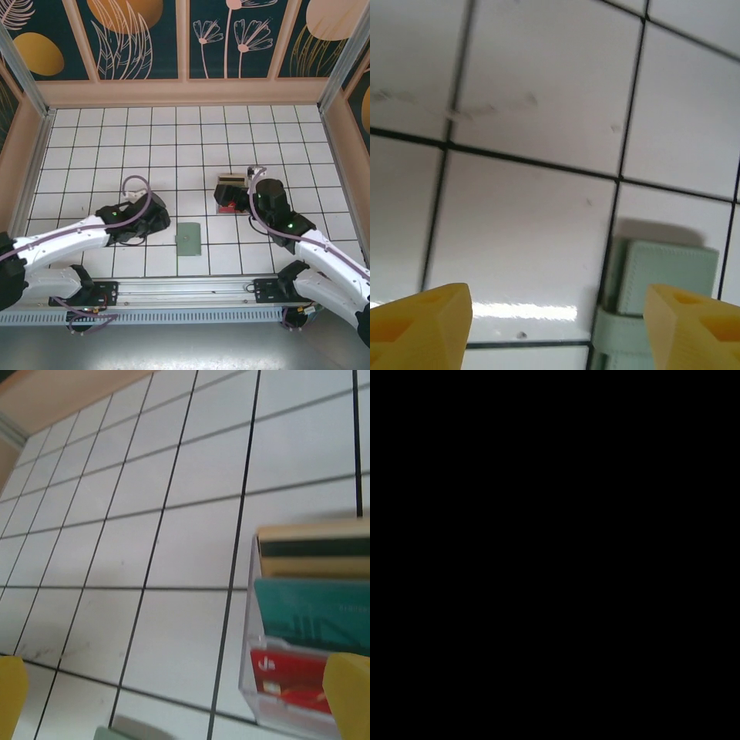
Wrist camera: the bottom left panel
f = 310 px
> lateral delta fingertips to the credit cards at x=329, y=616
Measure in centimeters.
right: 8.9 cm
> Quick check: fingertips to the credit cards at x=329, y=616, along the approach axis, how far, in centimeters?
around 7.1 cm
